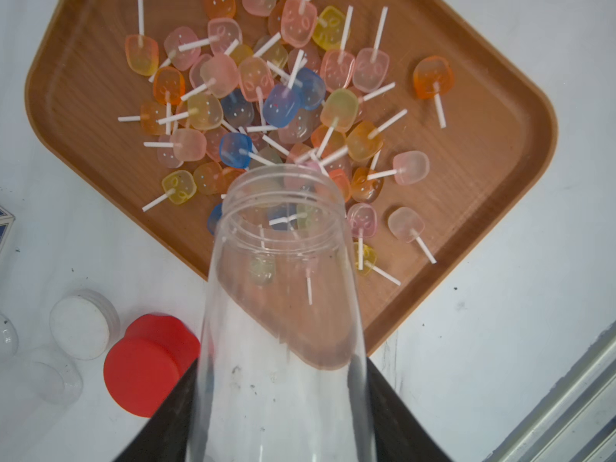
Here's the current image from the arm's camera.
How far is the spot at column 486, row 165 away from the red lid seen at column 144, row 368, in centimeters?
I get 27.9 centimeters.
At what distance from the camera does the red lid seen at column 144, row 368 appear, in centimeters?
About 18.8 centimeters.
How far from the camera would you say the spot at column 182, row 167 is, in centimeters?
18.1 centimeters.
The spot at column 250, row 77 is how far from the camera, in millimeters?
The camera is 162 millimeters from the spot at column 250, row 77.
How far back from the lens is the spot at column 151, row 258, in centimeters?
Roughly 20.0 centimeters from the viewpoint.
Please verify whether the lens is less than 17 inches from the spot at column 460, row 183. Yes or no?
yes
